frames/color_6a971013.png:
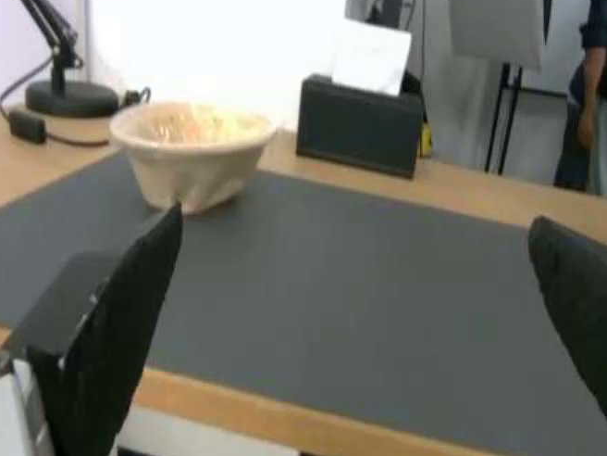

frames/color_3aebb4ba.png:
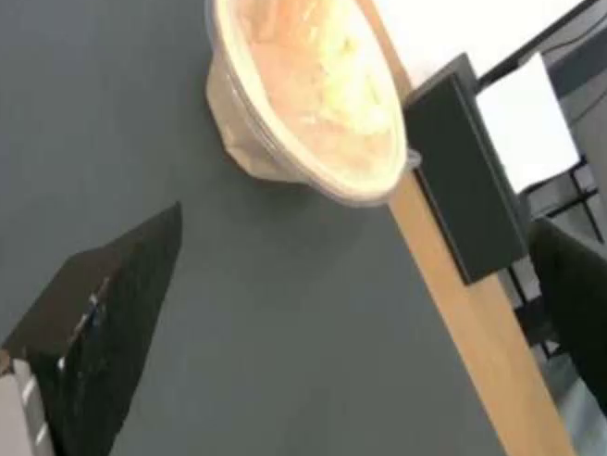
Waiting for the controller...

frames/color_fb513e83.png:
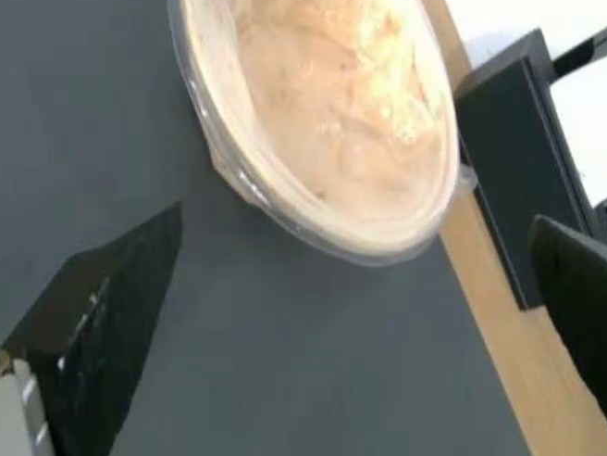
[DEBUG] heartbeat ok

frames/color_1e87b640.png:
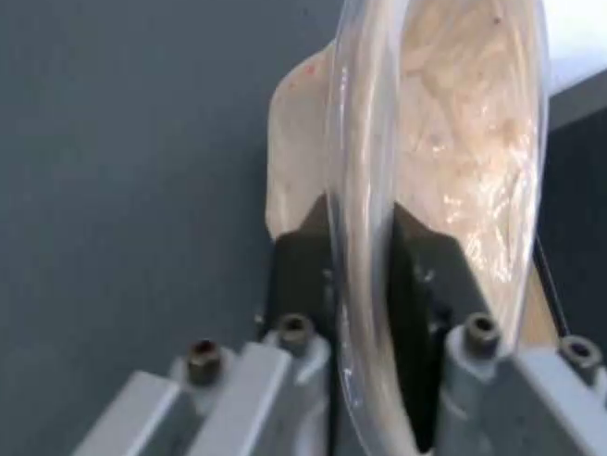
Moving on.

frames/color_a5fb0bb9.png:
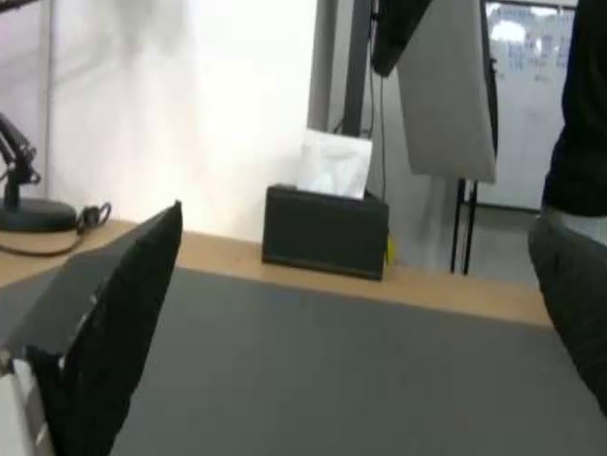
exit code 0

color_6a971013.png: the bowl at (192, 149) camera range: 42.5 centimeters
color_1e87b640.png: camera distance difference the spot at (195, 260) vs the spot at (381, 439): 4.3 centimeters
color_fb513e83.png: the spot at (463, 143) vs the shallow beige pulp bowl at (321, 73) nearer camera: The shallow beige pulp bowl at (321, 73)
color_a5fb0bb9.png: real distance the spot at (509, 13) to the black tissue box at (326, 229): 243.0 centimeters
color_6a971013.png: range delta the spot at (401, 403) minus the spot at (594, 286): 20.2 centimeters
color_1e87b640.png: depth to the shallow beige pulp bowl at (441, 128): 17.1 centimeters
